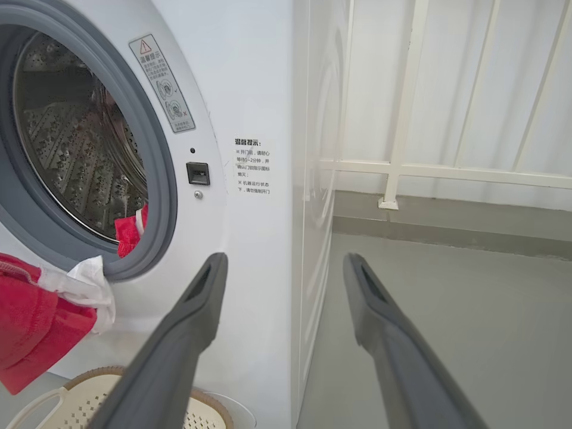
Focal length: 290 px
Say the depth of the point at [285, 16].
Answer:
Maybe 182 mm.
How far is the point at [546, 32] away from the point at [416, 147]?
Answer:
It's about 458 mm.
Range to the point at [32, 44]?
Answer:
About 343 mm.
what is distance between the point at [285, 16] and the point at [542, 301]
Answer:
Close to 913 mm.
